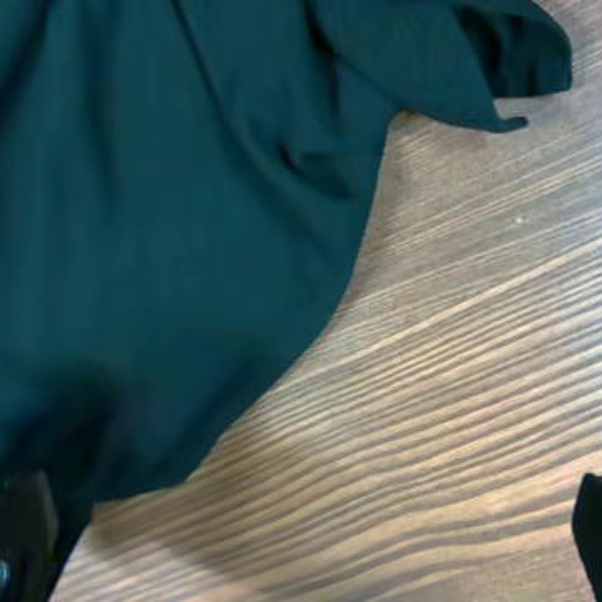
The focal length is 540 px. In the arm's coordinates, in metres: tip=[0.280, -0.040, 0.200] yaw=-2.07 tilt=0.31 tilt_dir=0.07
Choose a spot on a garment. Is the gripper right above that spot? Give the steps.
Garment: at (87, 164)
Spot straight below the gripper: (393, 298)
Error right in the picture ~ -0.183 m
Error up in the picture ~ 0.074 m
Picture right, in the arm's axes = (cos(yaw), sin(yaw)) = (cos(-2.07), sin(-2.07)) = (-0.479, -0.878)
Picture up, in the arm's axes = (-sin(yaw), cos(yaw)) = (0.878, -0.479)
Move = error right * picture right + error up * picture up = -0.183 * (-0.479, -0.878) + 0.074 * (0.878, -0.479) = (0.153, 0.125) m
Goal = tip + move = (0.280, -0.040) + (0.153, 0.125) = (0.433, 0.085) m
Length of the move = sqrt(0.153**2 + 0.125**2) = 0.198 m
Lined up (within 0.02 m)? 0.198 >= 0.02, so no
